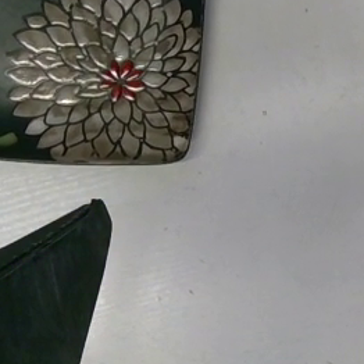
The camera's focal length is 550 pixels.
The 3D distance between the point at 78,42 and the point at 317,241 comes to 225 millimeters.
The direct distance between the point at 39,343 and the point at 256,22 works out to 324 millimeters.
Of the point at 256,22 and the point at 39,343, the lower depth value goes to the point at 39,343.
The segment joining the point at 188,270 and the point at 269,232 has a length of 66 millimeters.
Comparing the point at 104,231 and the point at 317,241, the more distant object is the point at 317,241.
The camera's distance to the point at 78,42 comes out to 377 millimeters.
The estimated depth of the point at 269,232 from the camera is 409 millimeters.
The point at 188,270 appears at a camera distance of 408 millimeters.
